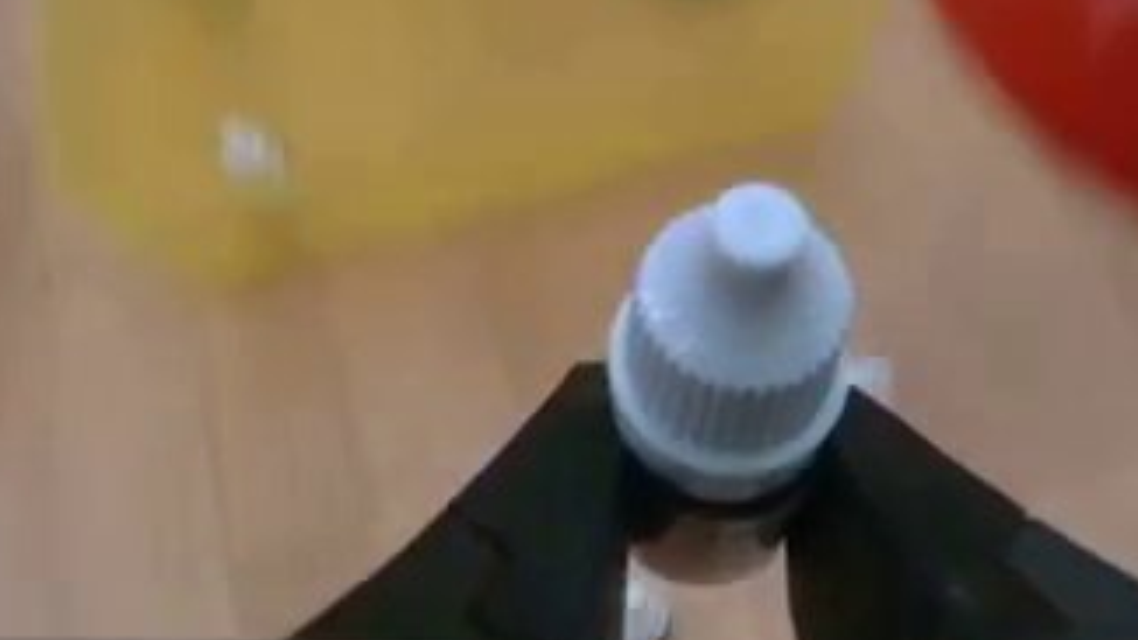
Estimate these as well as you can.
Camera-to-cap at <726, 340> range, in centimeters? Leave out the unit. 7.7
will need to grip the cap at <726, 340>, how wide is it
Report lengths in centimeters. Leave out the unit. 1.6
